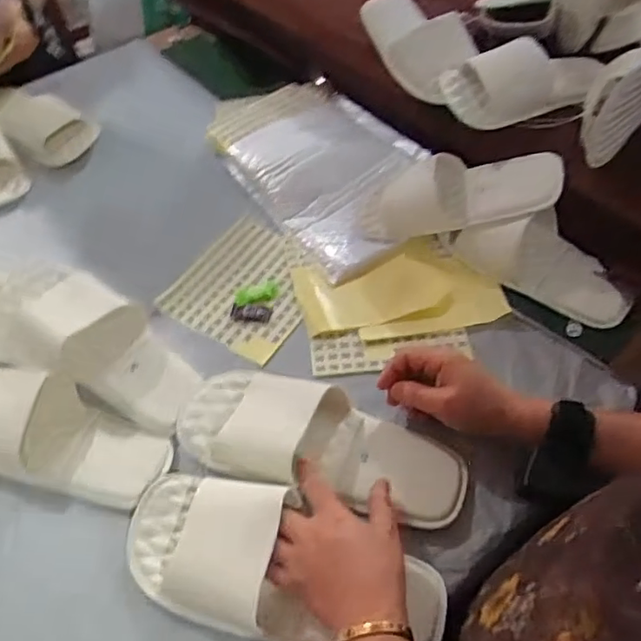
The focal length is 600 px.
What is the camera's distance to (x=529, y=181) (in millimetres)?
665

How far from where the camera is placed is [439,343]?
65.0cm

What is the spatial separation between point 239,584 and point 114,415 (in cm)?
21.1

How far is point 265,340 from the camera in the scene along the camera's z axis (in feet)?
2.176

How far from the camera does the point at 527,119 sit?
706 mm

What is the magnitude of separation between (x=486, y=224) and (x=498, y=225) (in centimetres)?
1.3

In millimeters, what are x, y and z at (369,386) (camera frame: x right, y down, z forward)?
(50, 67, 621)

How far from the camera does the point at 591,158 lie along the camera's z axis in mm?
638

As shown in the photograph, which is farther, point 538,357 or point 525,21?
point 525,21

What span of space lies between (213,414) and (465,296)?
30.8 centimetres

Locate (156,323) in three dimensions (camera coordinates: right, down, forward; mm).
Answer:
(-187, 3, 689)

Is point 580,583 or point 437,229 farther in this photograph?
point 437,229

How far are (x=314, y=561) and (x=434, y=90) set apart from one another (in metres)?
0.546

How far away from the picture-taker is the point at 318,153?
0.819 metres

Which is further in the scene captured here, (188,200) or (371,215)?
(188,200)

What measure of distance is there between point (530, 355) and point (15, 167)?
69.4 centimetres

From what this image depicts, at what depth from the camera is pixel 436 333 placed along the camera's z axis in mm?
656

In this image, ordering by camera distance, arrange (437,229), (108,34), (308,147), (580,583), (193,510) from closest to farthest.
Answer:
(580,583) → (193,510) → (437,229) → (308,147) → (108,34)

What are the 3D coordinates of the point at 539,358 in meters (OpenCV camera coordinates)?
(0.229, 0.040, 0.632)

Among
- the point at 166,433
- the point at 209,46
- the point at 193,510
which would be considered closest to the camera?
the point at 193,510

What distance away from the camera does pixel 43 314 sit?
0.613 m

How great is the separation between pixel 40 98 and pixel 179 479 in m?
0.665

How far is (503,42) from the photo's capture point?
734mm
